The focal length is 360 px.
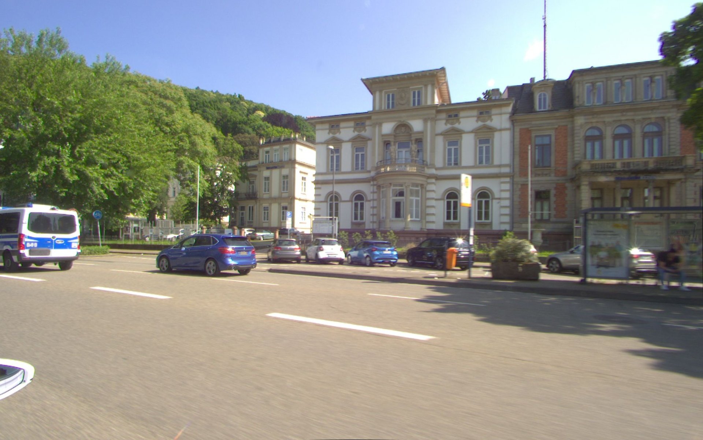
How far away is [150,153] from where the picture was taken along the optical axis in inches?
1167

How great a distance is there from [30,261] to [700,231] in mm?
22707

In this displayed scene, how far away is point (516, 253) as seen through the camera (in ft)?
40.7

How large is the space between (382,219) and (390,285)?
18838mm

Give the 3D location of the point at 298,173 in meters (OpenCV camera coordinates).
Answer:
(-7.63, -7.40, 51.79)

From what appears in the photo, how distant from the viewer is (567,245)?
27113mm

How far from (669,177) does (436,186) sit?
1519 cm

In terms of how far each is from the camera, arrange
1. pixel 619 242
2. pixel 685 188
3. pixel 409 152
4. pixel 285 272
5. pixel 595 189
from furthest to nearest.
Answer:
pixel 409 152
pixel 595 189
pixel 685 188
pixel 285 272
pixel 619 242

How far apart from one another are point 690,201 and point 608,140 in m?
6.28

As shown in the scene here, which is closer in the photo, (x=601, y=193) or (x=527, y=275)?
(x=527, y=275)

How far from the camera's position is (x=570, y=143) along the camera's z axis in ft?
89.6

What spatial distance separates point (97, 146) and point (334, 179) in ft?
59.3

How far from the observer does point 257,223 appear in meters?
54.5

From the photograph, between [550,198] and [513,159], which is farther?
[550,198]

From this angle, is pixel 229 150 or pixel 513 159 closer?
pixel 513 159

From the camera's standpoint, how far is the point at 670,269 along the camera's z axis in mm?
10562

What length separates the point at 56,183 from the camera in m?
22.9

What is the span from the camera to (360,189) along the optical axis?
3276cm

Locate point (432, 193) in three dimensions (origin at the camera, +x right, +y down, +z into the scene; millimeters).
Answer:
(6654, -2661, 29800)

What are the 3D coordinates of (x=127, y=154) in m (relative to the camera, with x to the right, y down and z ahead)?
(-16.85, -5.16, 26.94)

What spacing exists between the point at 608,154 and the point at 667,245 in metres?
18.6

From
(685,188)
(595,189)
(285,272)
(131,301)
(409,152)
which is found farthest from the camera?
(409,152)

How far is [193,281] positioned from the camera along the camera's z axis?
1126 centimetres
